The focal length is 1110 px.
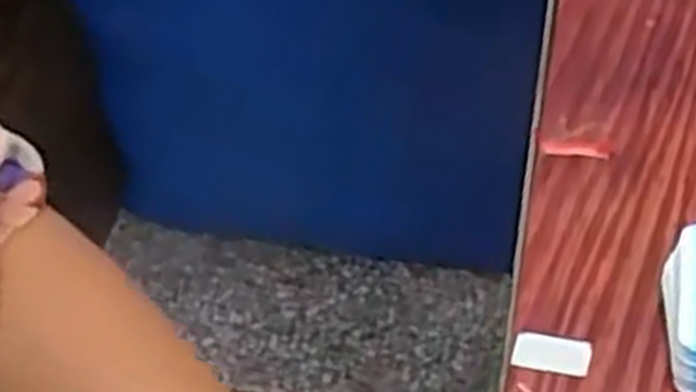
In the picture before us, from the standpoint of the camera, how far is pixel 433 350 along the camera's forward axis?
4.033 feet

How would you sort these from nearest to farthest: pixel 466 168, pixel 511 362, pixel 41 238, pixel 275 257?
pixel 41 238, pixel 511 362, pixel 466 168, pixel 275 257

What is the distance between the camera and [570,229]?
19.95 inches

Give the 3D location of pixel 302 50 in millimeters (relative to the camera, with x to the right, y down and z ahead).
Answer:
(-44, -144, 1125)

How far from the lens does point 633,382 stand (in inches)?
17.74

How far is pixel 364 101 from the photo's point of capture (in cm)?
114.6

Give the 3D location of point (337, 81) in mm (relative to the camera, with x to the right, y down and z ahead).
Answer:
(-10, -115, 1141)

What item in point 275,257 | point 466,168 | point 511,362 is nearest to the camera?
point 511,362

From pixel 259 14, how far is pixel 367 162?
199 mm

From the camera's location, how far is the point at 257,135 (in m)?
1.225

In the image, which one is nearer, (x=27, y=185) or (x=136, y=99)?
(x=27, y=185)

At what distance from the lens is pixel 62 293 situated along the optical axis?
0.352m

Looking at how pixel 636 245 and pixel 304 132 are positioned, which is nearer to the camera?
pixel 636 245

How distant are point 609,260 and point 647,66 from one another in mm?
132

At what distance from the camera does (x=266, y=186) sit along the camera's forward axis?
127.7 centimetres

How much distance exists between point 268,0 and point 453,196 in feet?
0.927

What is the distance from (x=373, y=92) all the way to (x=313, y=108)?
7.9cm

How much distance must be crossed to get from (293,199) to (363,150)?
12.2 cm

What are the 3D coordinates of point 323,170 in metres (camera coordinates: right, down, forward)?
(-0.025, -0.028, 1.231)

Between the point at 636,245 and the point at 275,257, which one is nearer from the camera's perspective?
the point at 636,245

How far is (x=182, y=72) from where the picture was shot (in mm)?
1203

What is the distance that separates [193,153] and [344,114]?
20.4 cm

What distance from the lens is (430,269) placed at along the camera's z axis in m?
1.281
